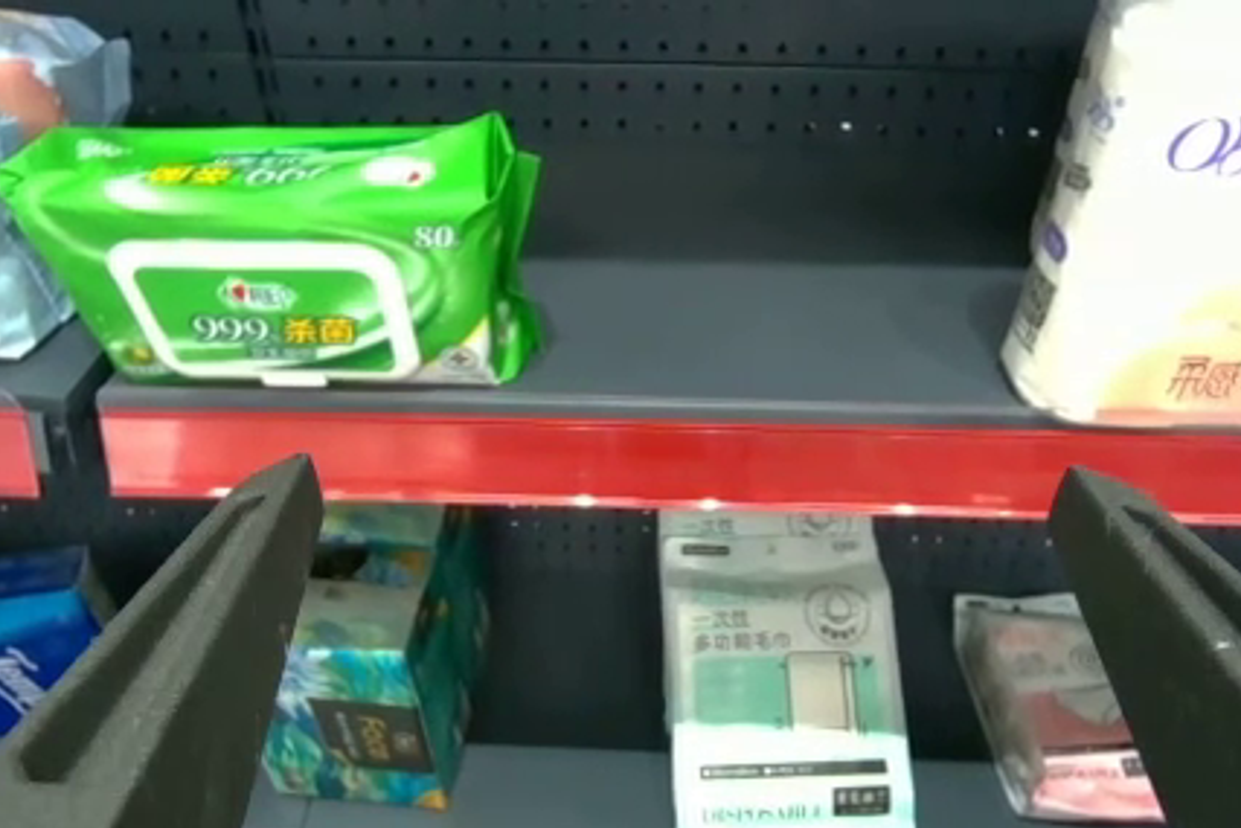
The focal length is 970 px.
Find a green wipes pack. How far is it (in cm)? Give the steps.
Location: (283, 257)
Endpoints: (46, 255), (519, 248)
Apparent size = √((519 − 46)² + (255 − 248)²) = 473 px
Real size ≈ 18.2 cm
Distance = focal length × real size ÷ apparent size = 970 × 18.2 ÷ 473 = 37.3 cm
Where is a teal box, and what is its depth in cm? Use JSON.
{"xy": [367, 736], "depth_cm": 63.5}
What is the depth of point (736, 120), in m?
0.617
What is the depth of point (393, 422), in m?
0.419
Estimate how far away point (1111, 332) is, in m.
0.392
